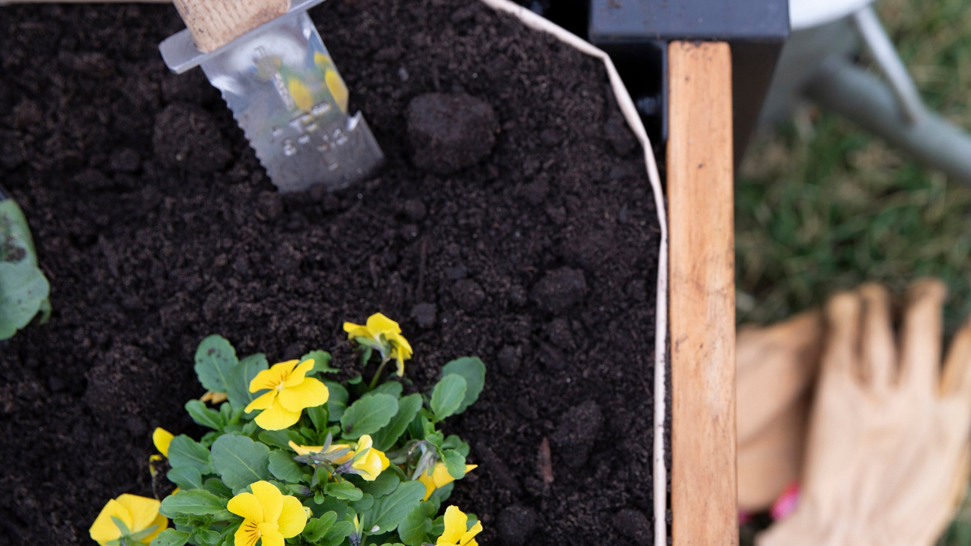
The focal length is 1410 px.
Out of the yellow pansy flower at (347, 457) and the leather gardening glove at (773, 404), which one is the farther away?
leather gardening glove
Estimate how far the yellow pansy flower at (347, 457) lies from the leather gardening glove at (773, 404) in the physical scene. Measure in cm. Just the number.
48.7
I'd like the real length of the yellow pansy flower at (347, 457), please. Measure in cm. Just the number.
3.7
